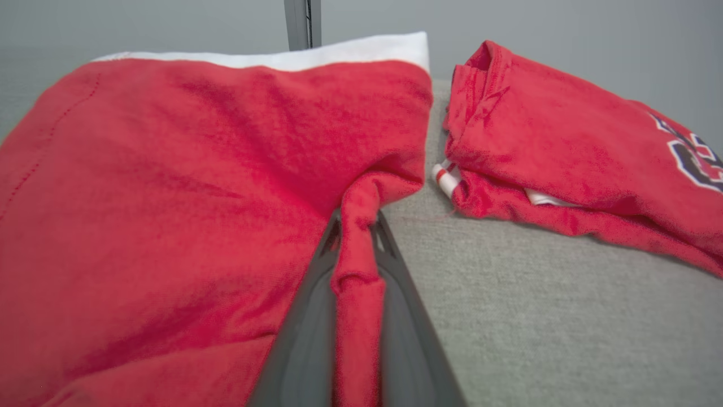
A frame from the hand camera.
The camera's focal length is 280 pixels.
More than 0.045 m between the camera and point <600, 370>? Write 1 for yes and 0 for no. -> 1
In terms of depth, which comes first from the camera: point <527, 78> or point <556, 241>? -> point <556, 241>
Say which is nearer to the lens: point <606, 30> or point <552, 176>. -> point <552, 176>
Is point <619, 297> nearer than 0.063 m to the camera or not? Write 1 for yes and 0 for no. -> 0
